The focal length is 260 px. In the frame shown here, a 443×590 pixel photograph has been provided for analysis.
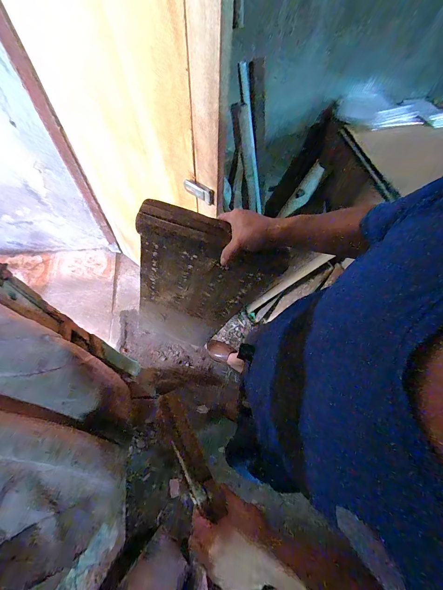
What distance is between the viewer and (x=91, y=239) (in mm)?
1754

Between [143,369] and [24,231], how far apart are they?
1.142 m

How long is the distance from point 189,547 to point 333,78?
193.8 centimetres

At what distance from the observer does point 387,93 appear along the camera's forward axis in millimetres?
1190

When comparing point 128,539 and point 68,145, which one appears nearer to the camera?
point 128,539

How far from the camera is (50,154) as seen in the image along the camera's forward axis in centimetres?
122.5

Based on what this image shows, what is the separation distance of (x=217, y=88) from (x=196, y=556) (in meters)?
1.486

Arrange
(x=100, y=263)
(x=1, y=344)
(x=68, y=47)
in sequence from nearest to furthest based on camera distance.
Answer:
(x=1, y=344) < (x=68, y=47) < (x=100, y=263)

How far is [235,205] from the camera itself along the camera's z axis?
1.549 m

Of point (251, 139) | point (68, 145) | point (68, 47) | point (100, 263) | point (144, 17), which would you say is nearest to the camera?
point (144, 17)

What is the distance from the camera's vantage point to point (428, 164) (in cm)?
119.0

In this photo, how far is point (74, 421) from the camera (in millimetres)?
643

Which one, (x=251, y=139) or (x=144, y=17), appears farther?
(x=251, y=139)

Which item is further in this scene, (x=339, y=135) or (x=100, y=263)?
(x=100, y=263)

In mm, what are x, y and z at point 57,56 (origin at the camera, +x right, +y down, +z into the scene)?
(-478, -694, 768)

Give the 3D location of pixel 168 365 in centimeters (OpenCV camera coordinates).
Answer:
(-30.3, 40.3, 150.2)

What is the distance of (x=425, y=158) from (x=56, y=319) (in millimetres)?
1595

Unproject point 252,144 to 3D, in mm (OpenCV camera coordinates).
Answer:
(156, -751, 1314)

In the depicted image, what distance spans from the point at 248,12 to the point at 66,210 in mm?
1279

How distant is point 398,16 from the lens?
80.7 centimetres

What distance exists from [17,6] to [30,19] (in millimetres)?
41

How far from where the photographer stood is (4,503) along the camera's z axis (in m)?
0.445

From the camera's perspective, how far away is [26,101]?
102.2cm
